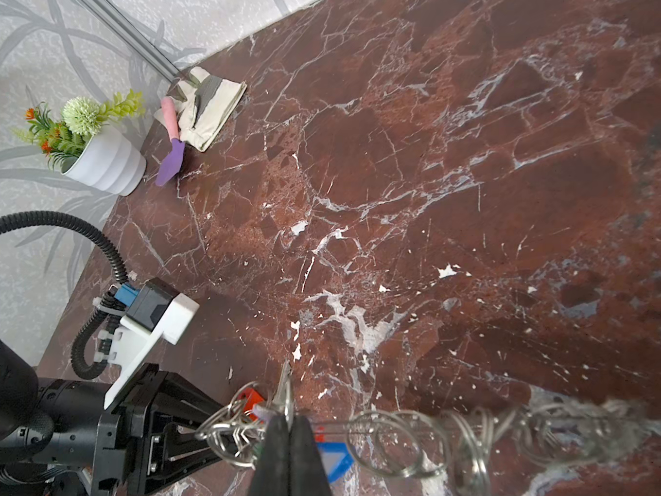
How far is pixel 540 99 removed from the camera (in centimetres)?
27.8

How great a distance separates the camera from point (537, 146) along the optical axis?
0.27 m

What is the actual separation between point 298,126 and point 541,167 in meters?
0.27

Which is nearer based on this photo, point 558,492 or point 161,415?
point 558,492

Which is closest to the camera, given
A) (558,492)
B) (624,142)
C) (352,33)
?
(558,492)

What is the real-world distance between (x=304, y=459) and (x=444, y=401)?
18.3cm

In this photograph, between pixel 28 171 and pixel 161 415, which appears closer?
pixel 161 415

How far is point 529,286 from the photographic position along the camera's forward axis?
23.4cm

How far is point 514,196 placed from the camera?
10.24 inches

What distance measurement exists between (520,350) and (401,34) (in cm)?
33.3

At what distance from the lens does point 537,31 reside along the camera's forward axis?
0.30 meters

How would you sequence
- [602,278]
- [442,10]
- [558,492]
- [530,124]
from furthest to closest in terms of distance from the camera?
[442,10], [530,124], [602,278], [558,492]

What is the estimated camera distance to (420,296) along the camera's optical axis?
0.869 feet

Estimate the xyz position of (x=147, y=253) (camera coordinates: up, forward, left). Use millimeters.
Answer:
(-8, 508, 304)

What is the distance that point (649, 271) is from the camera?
210 millimetres

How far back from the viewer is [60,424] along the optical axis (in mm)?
219

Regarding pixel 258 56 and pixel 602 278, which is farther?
pixel 258 56

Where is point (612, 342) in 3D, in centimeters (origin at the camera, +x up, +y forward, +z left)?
(-4.8, 20.6, -15.2)

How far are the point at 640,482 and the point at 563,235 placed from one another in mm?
125

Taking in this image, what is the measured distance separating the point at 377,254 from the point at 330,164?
12.2cm

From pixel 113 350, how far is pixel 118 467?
77mm

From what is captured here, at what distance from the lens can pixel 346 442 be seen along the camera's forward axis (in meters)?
0.24

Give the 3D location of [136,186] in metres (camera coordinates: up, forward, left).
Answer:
(0.120, 0.634, 0.407)
